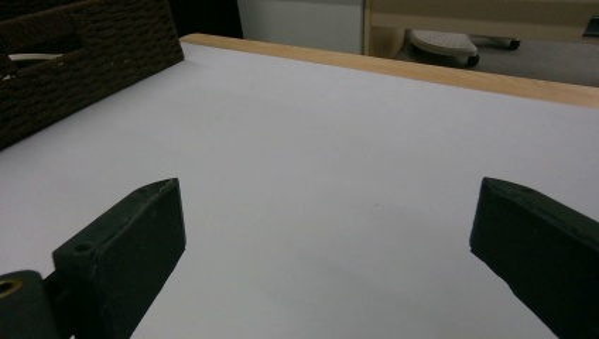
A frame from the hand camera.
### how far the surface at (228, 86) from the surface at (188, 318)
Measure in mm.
322

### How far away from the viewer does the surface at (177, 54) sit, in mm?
513

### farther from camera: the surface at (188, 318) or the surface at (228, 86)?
surface at (228, 86)

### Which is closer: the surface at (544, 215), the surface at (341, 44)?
surface at (544, 215)

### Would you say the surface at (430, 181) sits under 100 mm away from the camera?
No.

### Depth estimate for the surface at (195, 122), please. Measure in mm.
372

